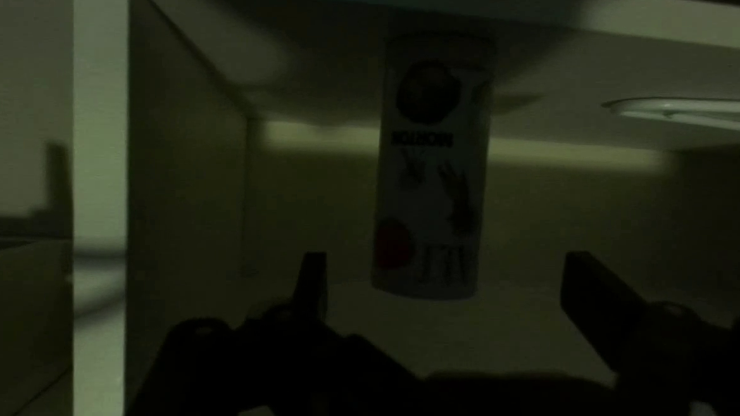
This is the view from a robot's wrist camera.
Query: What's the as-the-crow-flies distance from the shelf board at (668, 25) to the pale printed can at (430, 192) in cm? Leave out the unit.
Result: 8.8
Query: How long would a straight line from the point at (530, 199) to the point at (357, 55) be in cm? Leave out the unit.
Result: 40.8
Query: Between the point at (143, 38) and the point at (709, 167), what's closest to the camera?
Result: point at (143, 38)
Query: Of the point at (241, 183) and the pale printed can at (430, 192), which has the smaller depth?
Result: pale printed can at (430, 192)
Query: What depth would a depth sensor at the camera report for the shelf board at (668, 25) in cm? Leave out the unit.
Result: 14.4
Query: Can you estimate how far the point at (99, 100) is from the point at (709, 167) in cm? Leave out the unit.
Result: 67.3
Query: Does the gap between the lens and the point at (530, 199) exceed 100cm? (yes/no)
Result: no
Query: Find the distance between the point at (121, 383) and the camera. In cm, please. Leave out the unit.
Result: 12.9
